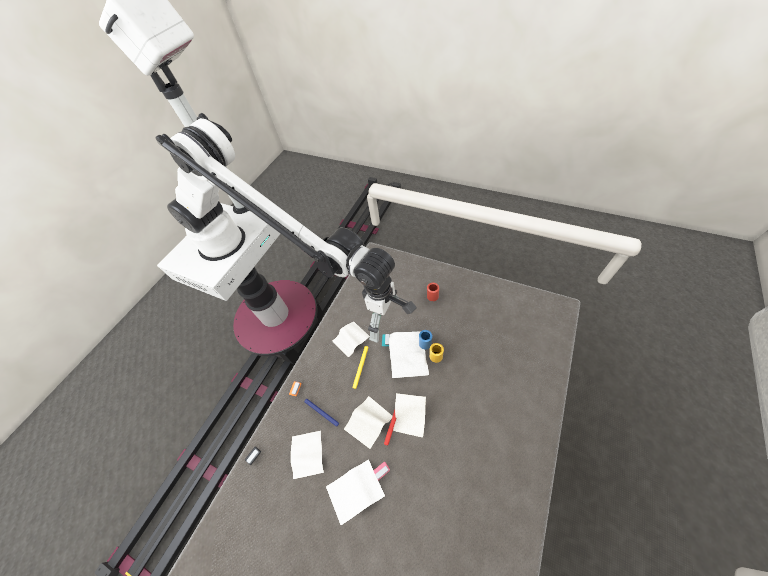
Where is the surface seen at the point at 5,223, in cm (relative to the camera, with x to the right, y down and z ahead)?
(-187.0, -31.9, 159.3)

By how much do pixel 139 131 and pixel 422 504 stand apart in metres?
2.521

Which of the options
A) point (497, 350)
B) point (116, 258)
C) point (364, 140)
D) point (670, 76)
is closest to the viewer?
point (497, 350)

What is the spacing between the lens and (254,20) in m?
2.274

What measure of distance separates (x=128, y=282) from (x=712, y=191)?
3.773 meters

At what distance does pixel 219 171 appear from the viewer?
741 millimetres

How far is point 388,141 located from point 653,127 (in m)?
1.703

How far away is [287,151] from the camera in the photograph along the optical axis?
3.175m

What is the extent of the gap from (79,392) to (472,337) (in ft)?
7.767

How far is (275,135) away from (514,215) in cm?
266.5

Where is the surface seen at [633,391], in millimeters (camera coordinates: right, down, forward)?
(1274, 529, 1647)

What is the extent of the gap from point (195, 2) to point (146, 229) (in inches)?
59.30

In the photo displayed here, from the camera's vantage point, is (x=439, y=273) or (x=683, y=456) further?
(x=683, y=456)

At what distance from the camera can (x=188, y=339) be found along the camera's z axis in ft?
6.864

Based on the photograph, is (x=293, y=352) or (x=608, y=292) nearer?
(x=293, y=352)

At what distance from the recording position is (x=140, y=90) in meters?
1.948

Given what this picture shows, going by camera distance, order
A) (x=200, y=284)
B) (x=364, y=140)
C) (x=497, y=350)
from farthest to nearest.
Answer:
(x=364, y=140), (x=200, y=284), (x=497, y=350)

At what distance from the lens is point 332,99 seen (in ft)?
8.260

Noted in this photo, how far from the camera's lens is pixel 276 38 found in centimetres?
231.2

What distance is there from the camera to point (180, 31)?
0.865 metres

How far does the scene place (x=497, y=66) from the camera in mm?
1885

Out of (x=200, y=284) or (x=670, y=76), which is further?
(x=670, y=76)

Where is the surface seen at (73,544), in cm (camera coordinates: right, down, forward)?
(-147.1, 121.5, 152.8)
